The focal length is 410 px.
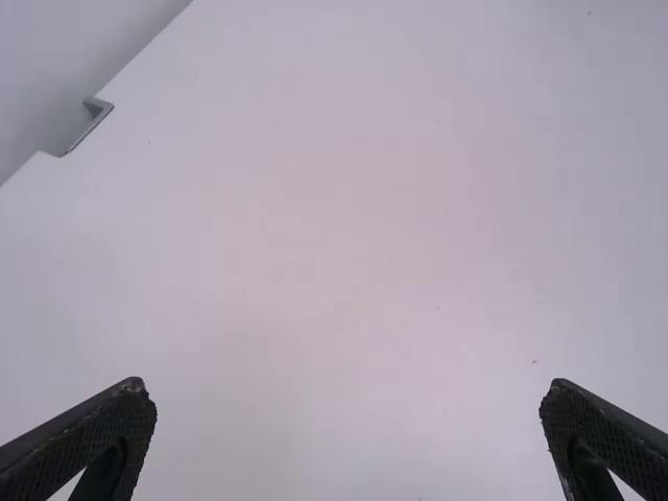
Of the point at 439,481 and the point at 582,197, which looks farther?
the point at 582,197

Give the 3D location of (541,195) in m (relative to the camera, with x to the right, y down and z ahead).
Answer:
(0.126, -0.037, 0.257)

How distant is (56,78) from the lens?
35.4 centimetres

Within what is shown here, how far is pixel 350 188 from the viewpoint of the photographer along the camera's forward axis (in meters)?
0.28

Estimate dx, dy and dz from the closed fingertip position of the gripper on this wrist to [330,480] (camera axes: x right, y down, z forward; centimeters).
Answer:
(-0.6, 7.2, 9.6)

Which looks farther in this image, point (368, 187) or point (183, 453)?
point (368, 187)

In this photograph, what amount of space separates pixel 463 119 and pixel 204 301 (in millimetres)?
221

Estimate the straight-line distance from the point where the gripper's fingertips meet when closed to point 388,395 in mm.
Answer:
121

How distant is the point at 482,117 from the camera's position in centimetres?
29.7

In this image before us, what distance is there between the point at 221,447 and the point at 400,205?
0.17 m

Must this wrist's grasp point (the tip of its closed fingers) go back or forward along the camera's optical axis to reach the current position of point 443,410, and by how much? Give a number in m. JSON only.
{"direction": "forward", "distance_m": 0.106}

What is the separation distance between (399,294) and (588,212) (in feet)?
0.42

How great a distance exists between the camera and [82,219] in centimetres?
29.0

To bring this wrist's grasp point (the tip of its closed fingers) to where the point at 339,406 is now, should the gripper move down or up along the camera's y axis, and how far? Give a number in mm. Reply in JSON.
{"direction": "down", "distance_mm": 43}

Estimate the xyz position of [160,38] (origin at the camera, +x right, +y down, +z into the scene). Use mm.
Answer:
(-182, -215, 401)

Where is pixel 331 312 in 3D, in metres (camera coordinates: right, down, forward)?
(-0.007, 0.033, 0.234)

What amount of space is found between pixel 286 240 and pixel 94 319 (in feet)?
0.42

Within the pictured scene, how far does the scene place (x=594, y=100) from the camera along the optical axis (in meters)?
0.29

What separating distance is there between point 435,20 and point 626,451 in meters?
0.39

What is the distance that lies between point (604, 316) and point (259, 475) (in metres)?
0.20

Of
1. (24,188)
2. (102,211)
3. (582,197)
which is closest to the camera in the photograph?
(582,197)

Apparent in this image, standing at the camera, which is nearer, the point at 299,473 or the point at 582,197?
the point at 299,473

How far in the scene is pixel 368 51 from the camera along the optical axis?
1.151 ft

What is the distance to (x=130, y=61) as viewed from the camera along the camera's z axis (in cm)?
41.1

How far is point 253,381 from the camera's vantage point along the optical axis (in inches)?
8.59

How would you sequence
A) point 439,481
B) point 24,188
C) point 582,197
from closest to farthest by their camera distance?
point 439,481 → point 582,197 → point 24,188

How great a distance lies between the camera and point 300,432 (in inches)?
7.98
